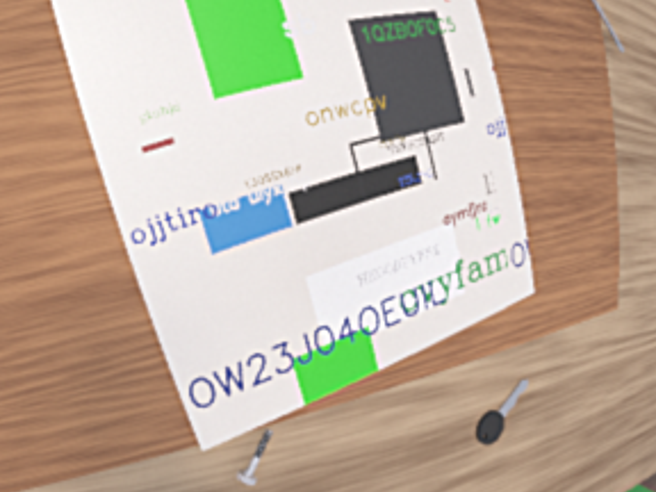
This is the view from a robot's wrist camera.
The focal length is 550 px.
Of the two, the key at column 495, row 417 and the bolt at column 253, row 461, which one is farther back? The key is the farther one.
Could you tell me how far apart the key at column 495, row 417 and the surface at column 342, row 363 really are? About 11.7 centimetres, straight-line.
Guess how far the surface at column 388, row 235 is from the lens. The camera is 26.3 centimetres from the surface at column 388, row 235.
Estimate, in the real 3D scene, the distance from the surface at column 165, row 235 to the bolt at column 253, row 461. Roughly 10.8 centimetres in a straight line.
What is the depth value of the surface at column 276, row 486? 24.9 centimetres.
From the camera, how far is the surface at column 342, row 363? It's about 25.7 centimetres away.
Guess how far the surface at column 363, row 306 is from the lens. Approximately 26.0 centimetres.
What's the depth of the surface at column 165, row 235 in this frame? The surface at column 165, row 235 sits about 21.5 centimetres away.
